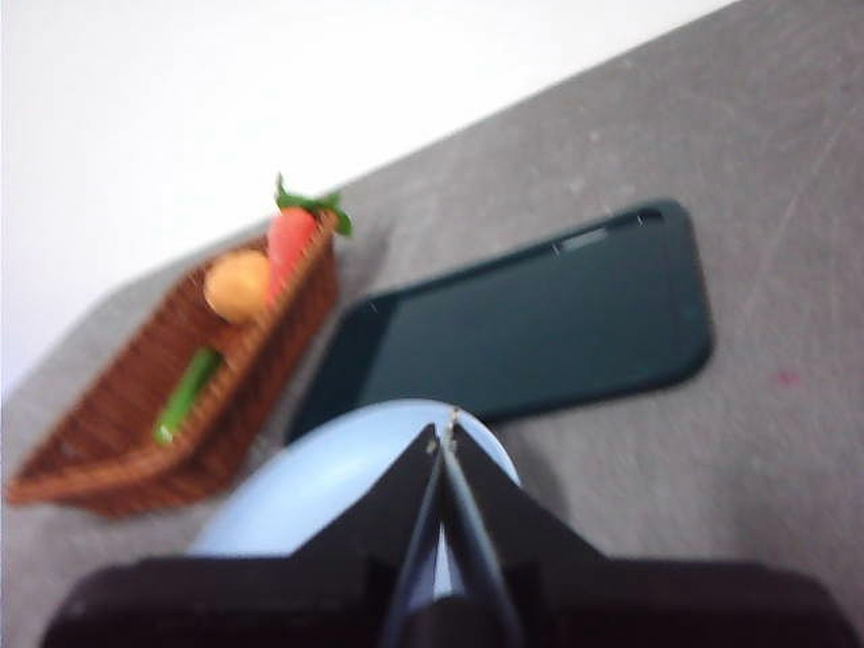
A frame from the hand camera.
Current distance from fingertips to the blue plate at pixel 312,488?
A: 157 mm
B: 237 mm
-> B
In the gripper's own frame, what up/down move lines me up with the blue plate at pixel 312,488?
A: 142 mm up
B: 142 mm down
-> B
